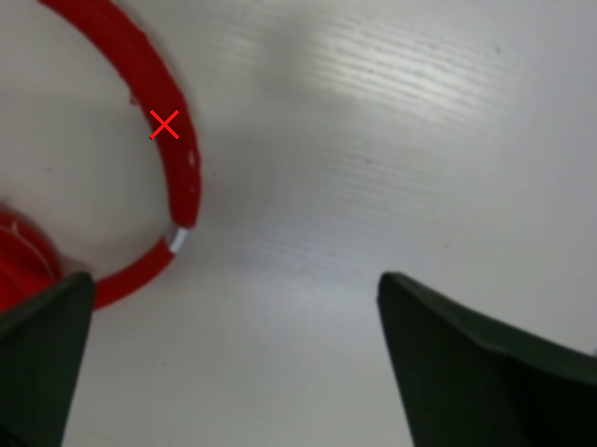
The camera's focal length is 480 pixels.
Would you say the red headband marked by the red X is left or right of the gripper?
left

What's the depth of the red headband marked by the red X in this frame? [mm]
212

